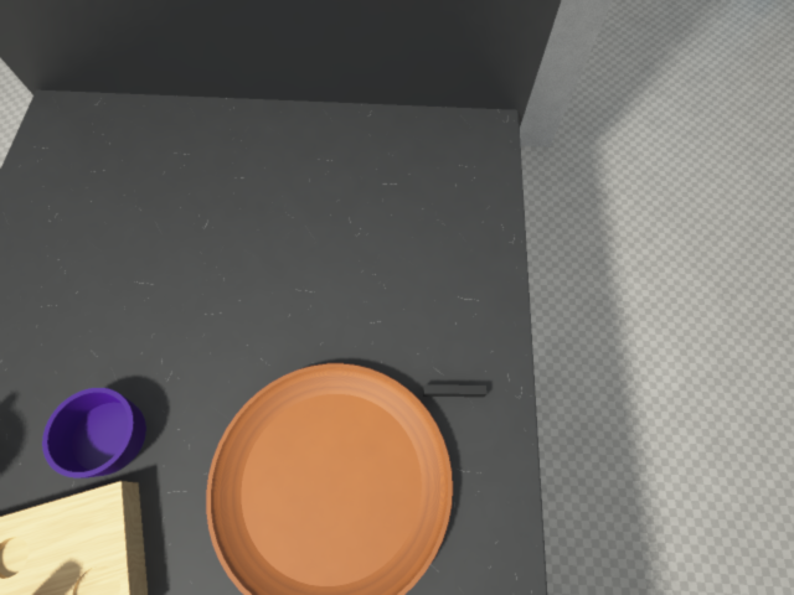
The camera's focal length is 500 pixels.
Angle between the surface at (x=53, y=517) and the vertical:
90°
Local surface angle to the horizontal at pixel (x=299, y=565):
0°
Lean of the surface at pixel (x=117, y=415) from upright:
90°
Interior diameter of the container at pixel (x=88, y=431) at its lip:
0.081m
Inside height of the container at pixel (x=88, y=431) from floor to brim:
0.036m
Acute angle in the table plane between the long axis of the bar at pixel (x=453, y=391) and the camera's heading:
90°
